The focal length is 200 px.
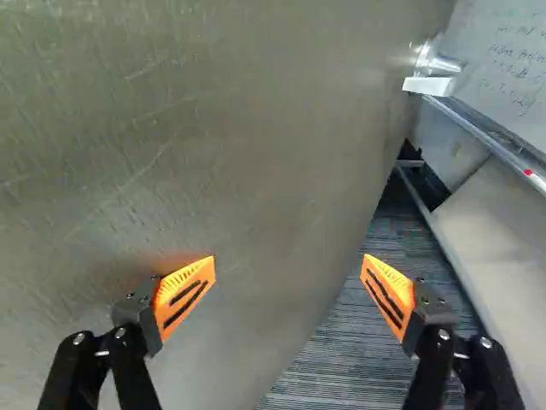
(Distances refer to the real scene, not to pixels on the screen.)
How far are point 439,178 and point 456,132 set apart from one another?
1.147 feet

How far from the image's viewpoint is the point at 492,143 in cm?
81.3

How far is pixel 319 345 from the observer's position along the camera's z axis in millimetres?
911

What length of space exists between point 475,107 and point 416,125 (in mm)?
1068

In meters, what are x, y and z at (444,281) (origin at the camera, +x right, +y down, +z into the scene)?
(0.924, 0.381, 1.129)

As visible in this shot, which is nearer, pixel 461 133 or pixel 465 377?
pixel 465 377

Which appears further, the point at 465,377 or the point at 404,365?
the point at 404,365

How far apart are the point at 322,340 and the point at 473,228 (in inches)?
39.63

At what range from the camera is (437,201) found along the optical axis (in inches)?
60.76

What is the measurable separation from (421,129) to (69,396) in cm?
238.4

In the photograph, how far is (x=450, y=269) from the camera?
116.6 cm

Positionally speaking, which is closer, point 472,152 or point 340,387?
point 340,387

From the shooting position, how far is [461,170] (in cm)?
136.9

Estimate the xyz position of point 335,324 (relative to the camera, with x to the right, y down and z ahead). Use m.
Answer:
(0.266, 0.530, 0.974)

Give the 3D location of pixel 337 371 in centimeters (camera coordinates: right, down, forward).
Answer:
(24.1, 66.6, 85.0)

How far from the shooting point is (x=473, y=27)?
0.936 meters

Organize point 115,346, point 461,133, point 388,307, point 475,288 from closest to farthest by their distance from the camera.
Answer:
1. point 115,346
2. point 388,307
3. point 475,288
4. point 461,133

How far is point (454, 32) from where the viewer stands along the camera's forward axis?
1.066 meters

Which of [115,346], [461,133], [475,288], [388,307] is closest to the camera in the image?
[115,346]

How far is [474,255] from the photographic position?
1066 mm

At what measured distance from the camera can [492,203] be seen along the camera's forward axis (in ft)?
3.273

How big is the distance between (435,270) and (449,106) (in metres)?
0.918

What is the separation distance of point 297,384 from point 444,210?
4.297ft
